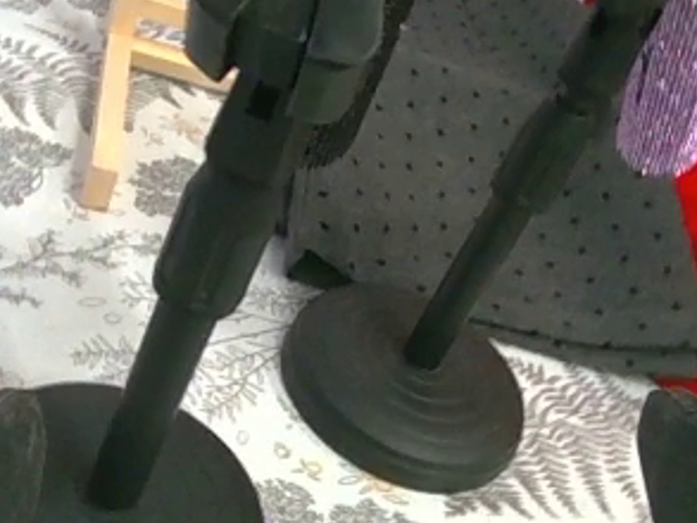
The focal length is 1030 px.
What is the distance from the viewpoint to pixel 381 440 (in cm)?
39.8

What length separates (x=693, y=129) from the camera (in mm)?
401

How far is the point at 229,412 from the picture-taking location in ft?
1.301

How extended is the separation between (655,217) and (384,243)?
0.527ft

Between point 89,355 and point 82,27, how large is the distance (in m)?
0.256

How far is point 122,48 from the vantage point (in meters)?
0.529

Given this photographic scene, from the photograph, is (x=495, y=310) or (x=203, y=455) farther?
(x=495, y=310)

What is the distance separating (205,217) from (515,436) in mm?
226

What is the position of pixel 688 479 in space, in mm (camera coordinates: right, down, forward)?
(43, 27, 127)

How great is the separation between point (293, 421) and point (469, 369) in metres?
0.085

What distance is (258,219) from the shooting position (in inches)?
9.75

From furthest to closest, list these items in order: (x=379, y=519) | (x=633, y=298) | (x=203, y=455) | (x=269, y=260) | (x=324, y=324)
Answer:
(x=633, y=298), (x=269, y=260), (x=324, y=324), (x=379, y=519), (x=203, y=455)

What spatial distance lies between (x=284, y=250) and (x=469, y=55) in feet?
0.887

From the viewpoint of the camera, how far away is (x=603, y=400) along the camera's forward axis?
1.634 ft

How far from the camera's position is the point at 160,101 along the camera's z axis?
1.804 ft

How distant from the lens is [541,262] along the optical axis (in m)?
0.543

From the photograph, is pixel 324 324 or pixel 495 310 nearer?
pixel 324 324

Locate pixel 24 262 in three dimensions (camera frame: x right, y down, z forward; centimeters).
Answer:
(-13.1, 0.1, 41.6)

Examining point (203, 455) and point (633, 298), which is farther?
point (633, 298)

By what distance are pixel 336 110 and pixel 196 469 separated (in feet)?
0.595

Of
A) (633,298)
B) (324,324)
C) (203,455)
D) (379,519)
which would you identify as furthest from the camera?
(633,298)

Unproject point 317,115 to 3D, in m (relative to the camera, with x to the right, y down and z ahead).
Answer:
(-0.006, -0.029, 0.201)

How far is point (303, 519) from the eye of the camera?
0.370 m
